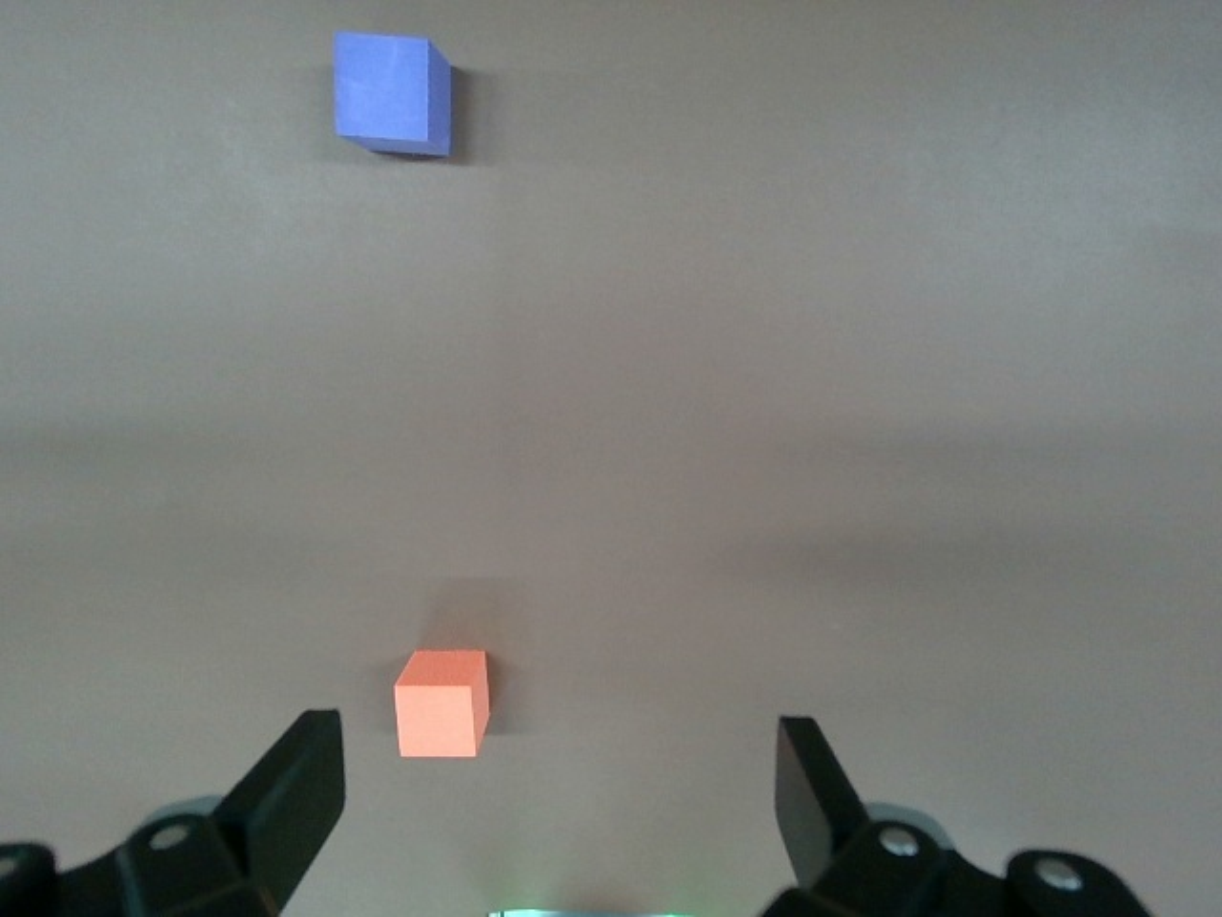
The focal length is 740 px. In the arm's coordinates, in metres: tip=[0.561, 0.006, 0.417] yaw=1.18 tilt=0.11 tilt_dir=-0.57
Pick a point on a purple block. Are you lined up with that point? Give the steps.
Purple block: at (394, 92)
Where the gripper would land: (605, 420)
Offset right in the picture ≈ -0.128 m
Offset up in the picture ≈ 0.221 m
Picture right, in the arm's axes = (cos(yaw), sin(yaw)) = (cos(1.18), sin(1.18)) = (0.381, 0.925)
Picture up, in the arm's axes = (-sin(yaw), cos(yaw)) = (-0.925, 0.381)
Move = offset right × picture right + offset up × picture up = -0.128 × (0.381, 0.925) + 0.221 × (-0.925, 0.381) = (-0.253, -0.034) m
New position = tip + move = (0.561, 0.006) + (-0.253, -0.034) = (0.308, -0.028) m
Length of the move = √((-0.253)² + (-0.034)²) = 0.255 m
Lined up (within 0.02 m)? 0.255 ≥ 0.02, so no
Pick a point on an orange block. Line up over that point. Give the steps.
Orange block: at (443, 702)
Where the gripper would land: (605, 420)
Offset right in the picture ≈ -0.128 m
Offset up in the picture ≈ -0.209 m
Picture right, in the arm's axes = (cos(yaw), sin(yaw)) = (cos(1.18), sin(1.18)) = (0.381, 0.925)
Picture up, in the arm's axes = (-sin(yaw), cos(yaw)) = (-0.925, 0.381)
Move = offset right × picture right + offset up × picture up = -0.128 × (0.381, 0.925) + (-0.209) × (-0.925, 0.381) = (0.145, -0.198) m
New position = tip + move = (0.561, 0.006) + (0.145, -0.198) = (0.706, -0.192) m
Length of the move = √(0.145² + (-0.198)²) = 0.245 m
Lined up already (within 0.02 m)? 0.245 ≥ 0.02, so no
